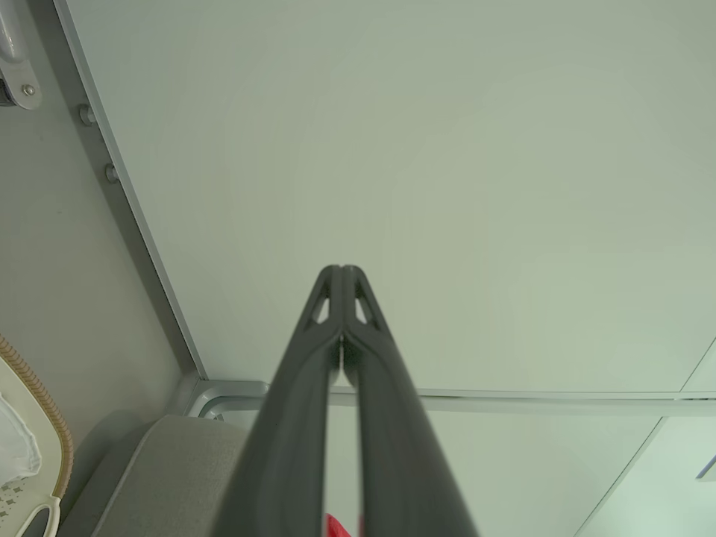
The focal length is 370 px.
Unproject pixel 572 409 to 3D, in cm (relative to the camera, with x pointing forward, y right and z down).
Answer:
(89.0, 50.8, 33.5)

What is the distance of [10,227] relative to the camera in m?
0.459

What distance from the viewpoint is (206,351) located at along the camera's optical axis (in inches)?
33.24

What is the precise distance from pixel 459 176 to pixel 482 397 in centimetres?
56.6

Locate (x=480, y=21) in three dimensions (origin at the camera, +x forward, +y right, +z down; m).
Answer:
(0.461, 0.160, -0.321)

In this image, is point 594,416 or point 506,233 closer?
point 506,233

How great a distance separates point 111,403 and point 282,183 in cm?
53.9

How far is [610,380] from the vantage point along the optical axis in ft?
2.694

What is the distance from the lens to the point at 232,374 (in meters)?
0.887

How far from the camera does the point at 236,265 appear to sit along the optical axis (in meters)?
0.701

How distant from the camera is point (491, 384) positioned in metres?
0.862

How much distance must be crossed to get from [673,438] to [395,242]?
34.35 inches

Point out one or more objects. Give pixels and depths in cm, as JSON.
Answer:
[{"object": "basket", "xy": [13, 358], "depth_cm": 33.1}]

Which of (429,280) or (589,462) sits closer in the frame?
(429,280)

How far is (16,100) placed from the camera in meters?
0.400

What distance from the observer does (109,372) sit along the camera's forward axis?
0.656m

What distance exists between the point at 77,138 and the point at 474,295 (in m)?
0.775

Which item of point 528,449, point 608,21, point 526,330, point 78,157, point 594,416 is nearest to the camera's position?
point 608,21
